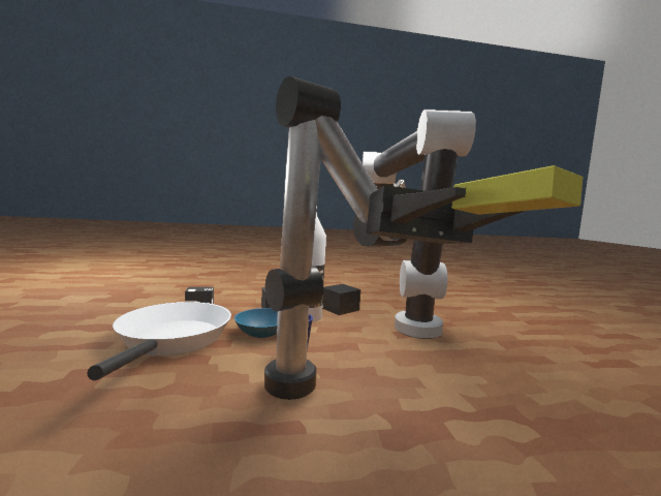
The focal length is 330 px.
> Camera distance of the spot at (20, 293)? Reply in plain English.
That's 1007 mm.
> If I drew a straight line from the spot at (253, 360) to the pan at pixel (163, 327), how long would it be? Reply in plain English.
About 284 mm, straight-line.
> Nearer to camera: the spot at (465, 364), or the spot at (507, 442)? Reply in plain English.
The spot at (507, 442) is closer.
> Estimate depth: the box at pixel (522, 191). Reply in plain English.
Around 233 mm.
